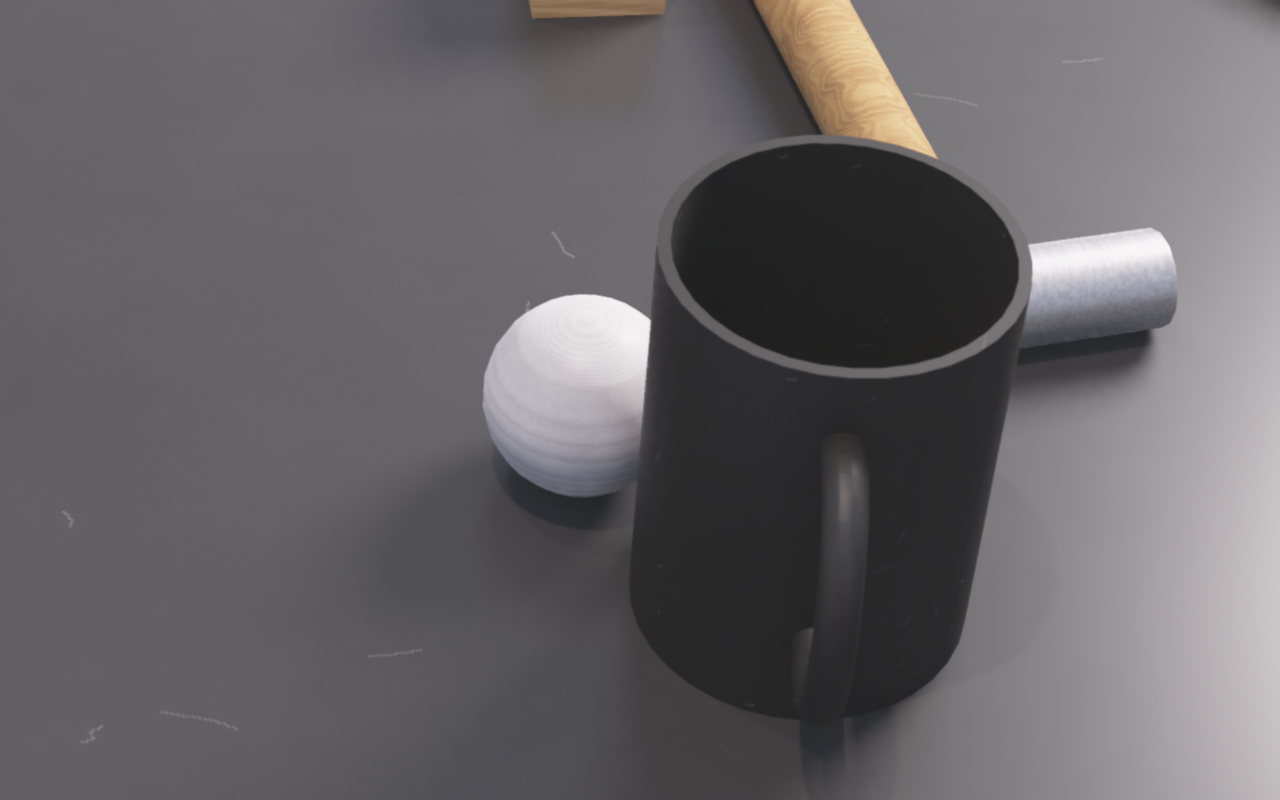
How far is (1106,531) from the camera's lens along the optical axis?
0.720m

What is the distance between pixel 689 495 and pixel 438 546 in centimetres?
9.0

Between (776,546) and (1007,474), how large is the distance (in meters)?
0.121

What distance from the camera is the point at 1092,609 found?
700mm

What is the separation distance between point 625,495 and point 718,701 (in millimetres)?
70

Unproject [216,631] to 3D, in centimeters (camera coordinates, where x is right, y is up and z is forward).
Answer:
(-10.0, -5.5, 67.8)

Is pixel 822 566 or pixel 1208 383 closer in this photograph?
pixel 822 566

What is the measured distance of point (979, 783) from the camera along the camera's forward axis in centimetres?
65.8

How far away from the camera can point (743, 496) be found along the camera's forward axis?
626 millimetres

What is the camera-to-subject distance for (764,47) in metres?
0.862

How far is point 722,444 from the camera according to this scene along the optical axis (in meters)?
0.620

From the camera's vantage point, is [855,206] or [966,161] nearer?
[855,206]

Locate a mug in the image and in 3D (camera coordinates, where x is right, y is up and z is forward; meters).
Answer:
[817, 434], at (0.037, -0.007, 0.607)

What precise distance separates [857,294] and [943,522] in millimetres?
71

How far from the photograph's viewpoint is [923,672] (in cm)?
67.4

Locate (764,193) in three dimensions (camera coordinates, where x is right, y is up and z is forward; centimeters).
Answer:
(2.9, 4.7, 65.9)

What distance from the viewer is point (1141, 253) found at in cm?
76.0

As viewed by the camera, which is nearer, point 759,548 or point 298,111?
point 759,548
